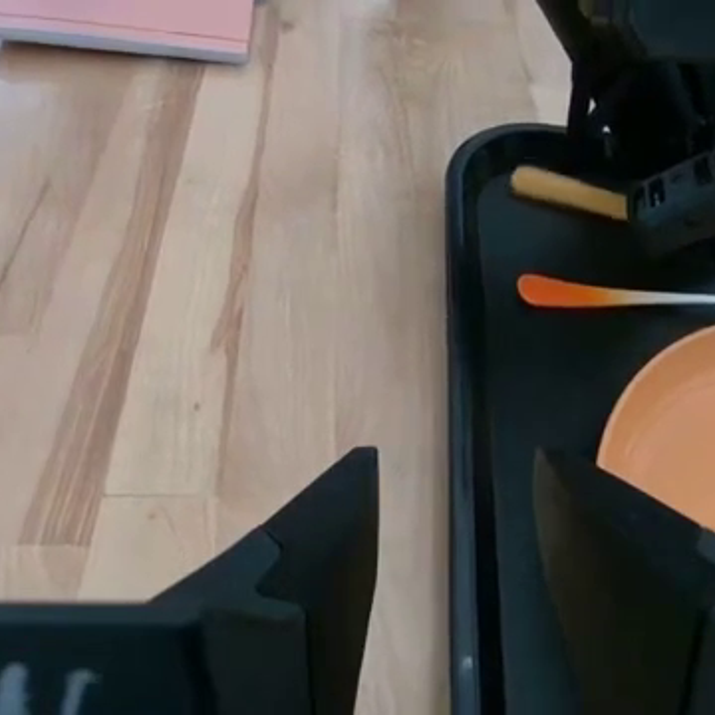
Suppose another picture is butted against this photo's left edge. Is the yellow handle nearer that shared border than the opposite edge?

No

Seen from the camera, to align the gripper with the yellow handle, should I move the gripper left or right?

Right

